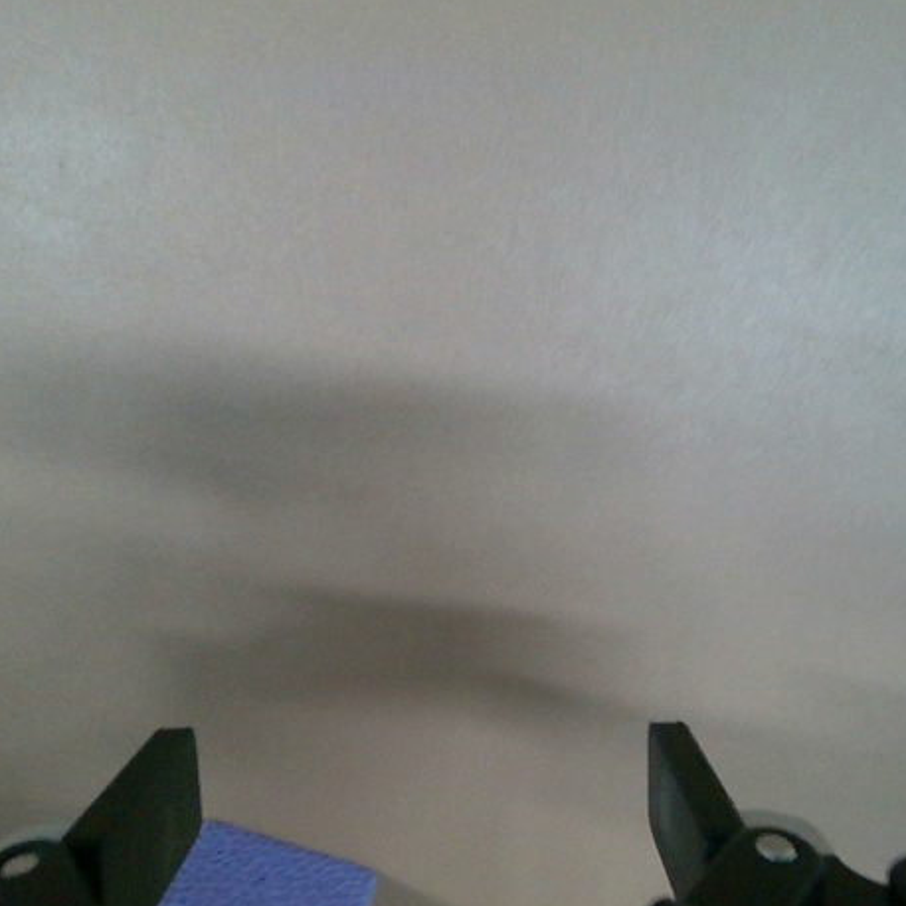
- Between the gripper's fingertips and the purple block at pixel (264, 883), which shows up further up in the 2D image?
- the gripper's fingertips
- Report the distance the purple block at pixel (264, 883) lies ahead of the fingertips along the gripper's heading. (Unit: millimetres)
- 59 mm
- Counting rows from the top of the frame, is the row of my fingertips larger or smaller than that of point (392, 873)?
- smaller
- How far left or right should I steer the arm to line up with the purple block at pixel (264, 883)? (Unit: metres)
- 0.053 m left
